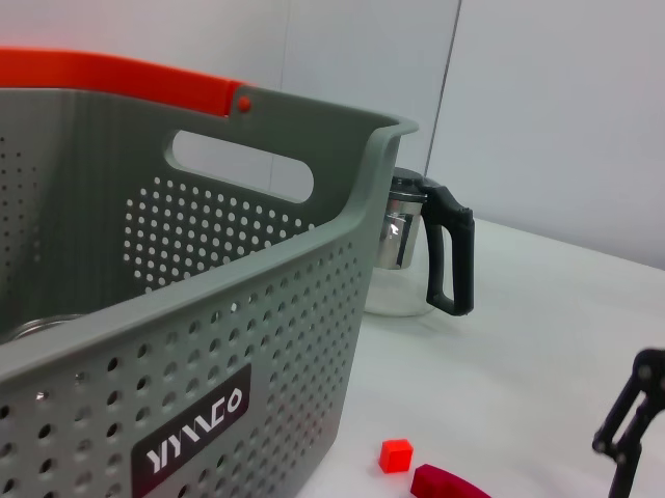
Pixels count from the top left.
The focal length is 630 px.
depth of the spot at pixel [76, 188]	0.434 m
camera depth of the orange handle at [125, 78]	0.415 m
depth reading for the spot at pixel [617, 174]	0.839 m
more distant of the spot at pixel [391, 320] / the spot at pixel [89, 229]	The spot at pixel [391, 320]
the spot at pixel [18, 436] depth estimate	0.148 m
the spot at pixel [307, 258] z-depth	0.246 m
lens-to-spot at pixel [268, 361] distance	0.241 m
the spot at pixel [18, 436] / the orange handle at [125, 78] distance	0.316 m
